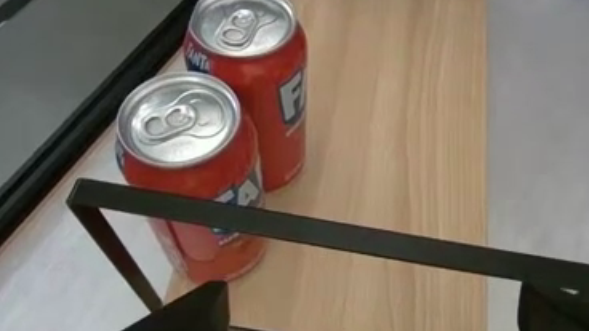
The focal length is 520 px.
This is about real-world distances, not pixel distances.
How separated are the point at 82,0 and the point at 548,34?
1.81 metres

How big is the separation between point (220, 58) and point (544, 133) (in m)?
0.31

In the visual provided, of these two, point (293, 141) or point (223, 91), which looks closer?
point (223, 91)

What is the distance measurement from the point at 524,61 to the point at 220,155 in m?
0.38

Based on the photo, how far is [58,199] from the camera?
406 millimetres

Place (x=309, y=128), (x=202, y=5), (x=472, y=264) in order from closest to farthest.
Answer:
(x=472, y=264) → (x=202, y=5) → (x=309, y=128)

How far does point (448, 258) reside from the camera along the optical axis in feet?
0.58

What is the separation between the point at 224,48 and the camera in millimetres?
257

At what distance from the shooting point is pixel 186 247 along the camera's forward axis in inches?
10.66

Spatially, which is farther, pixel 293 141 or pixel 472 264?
pixel 293 141

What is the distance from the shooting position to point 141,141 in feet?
0.74

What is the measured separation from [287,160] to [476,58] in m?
0.21

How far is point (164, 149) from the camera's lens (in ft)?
0.73

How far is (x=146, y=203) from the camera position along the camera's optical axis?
0.631 ft

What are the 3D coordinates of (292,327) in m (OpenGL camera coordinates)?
(-0.001, -0.095, -0.298)

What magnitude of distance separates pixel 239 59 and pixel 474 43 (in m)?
0.26

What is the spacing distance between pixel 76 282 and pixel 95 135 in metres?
0.13

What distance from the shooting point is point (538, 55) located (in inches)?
19.41

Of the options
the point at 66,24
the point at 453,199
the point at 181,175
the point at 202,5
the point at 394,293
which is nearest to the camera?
the point at 181,175

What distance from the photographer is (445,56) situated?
431mm

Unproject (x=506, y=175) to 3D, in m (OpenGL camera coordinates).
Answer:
(0.173, -0.008, -0.414)

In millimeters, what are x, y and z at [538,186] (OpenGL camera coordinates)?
(197, -17, -408)
